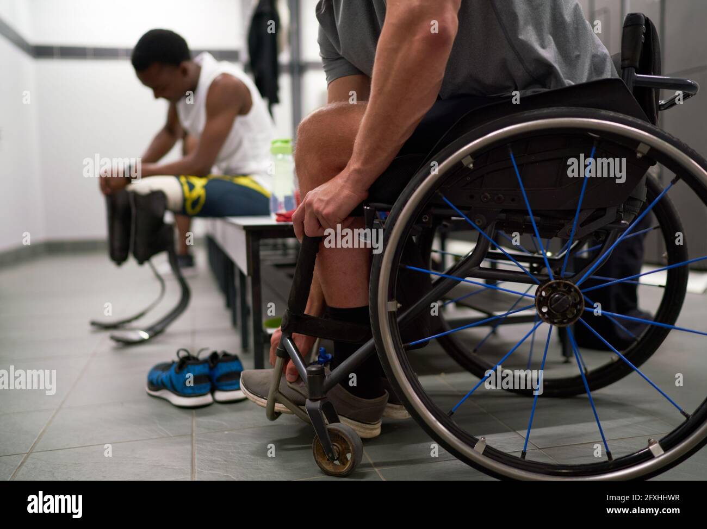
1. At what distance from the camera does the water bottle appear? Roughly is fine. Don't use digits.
eight feet
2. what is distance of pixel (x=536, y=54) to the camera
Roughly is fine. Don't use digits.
four feet
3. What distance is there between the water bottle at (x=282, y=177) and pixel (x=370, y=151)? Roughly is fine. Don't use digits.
four feet
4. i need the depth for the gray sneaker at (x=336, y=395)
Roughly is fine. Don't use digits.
five feet
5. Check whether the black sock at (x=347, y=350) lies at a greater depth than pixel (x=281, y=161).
no
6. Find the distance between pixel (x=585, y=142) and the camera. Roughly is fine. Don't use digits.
four feet
